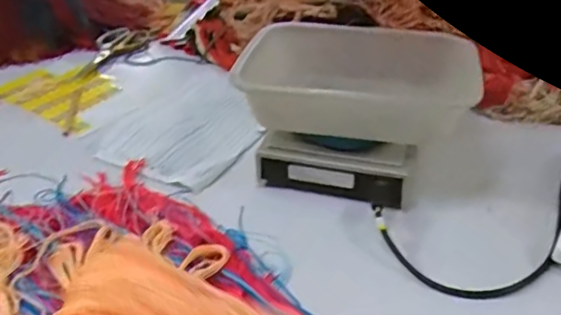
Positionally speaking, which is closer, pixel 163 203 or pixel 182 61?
pixel 163 203

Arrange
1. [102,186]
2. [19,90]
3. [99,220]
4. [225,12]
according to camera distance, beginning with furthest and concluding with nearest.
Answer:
[225,12] → [19,90] → [102,186] → [99,220]

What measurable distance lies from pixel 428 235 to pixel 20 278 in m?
0.433

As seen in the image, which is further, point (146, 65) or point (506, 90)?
point (146, 65)

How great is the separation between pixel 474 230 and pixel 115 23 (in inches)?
31.71

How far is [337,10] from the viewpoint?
2.858ft

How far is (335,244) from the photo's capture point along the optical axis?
0.614 metres

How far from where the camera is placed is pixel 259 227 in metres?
0.626

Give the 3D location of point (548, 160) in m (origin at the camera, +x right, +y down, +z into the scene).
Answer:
(0.348, 0.004, 0.700)

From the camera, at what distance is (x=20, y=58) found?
990 mm

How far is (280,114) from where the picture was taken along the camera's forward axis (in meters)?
0.624

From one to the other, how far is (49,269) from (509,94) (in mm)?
641

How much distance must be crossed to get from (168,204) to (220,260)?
0.418ft

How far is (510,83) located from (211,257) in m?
0.505

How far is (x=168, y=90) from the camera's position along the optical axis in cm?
88.8

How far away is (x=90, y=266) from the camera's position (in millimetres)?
482

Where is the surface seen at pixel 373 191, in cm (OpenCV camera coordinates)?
(10.7, 3.9, 62.1)

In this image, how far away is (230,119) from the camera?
78.0 centimetres

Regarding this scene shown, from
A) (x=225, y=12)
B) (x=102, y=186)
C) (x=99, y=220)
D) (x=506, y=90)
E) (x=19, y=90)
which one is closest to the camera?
(x=99, y=220)

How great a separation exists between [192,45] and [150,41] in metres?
0.111

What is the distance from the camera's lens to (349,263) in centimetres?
61.5

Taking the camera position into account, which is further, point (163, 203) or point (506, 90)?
point (506, 90)

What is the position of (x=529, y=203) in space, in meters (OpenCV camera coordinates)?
(0.295, 0.054, 0.637)
